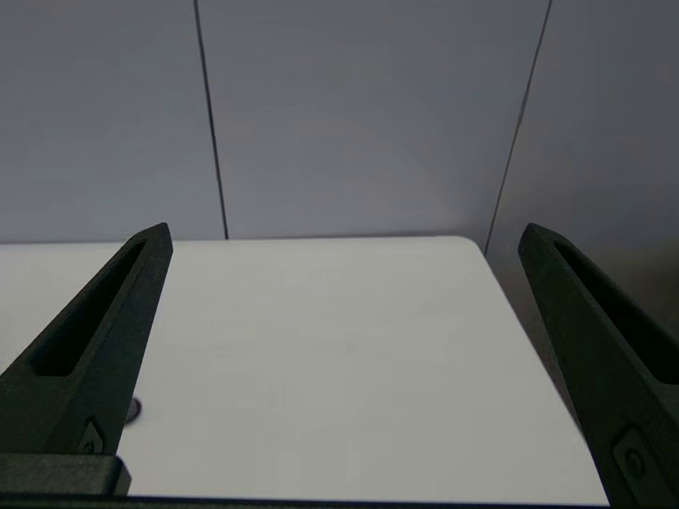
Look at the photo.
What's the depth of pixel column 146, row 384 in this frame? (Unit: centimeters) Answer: 45.3 cm
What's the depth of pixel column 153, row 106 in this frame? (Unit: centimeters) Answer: 55.7 cm
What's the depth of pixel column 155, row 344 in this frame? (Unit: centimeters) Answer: 50.0 cm
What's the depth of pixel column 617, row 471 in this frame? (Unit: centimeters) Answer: 8.9 cm
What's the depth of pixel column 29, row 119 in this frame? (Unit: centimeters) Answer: 55.2 cm
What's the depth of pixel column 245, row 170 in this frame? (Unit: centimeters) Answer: 61.6 cm
